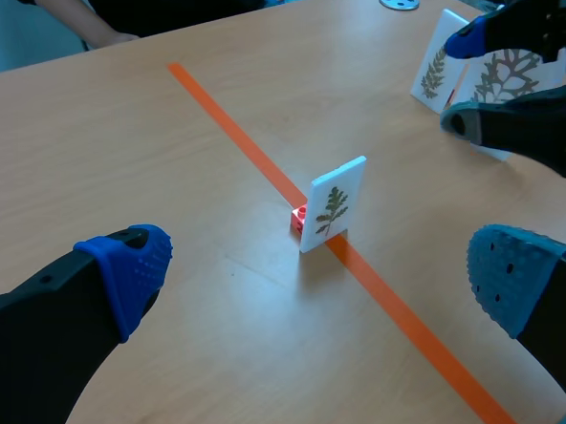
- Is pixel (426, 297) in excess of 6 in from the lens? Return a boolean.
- true
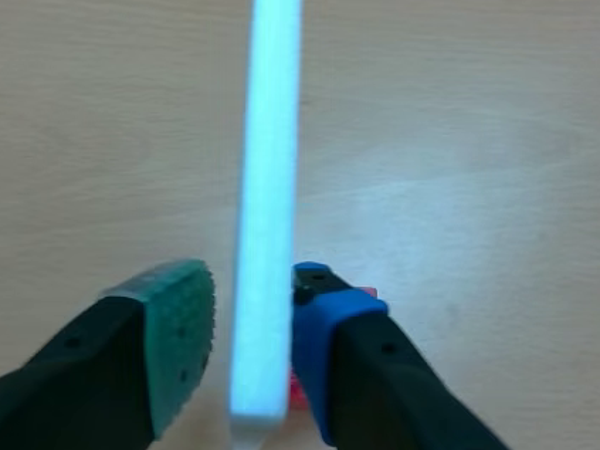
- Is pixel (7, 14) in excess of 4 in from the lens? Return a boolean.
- true
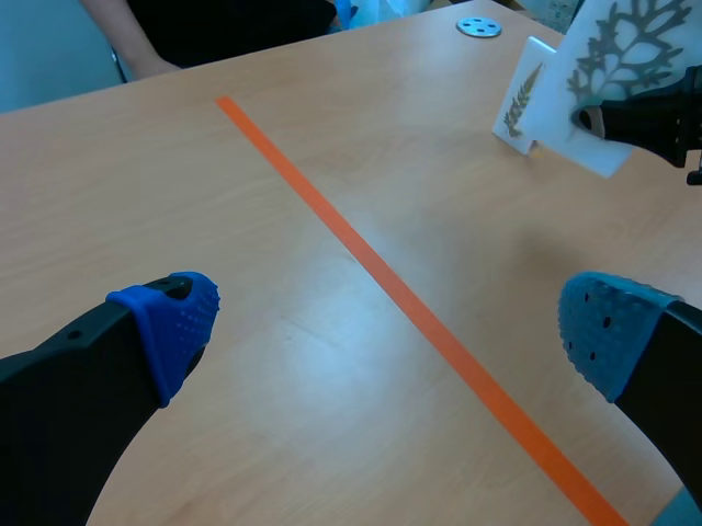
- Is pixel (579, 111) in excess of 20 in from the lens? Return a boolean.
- false
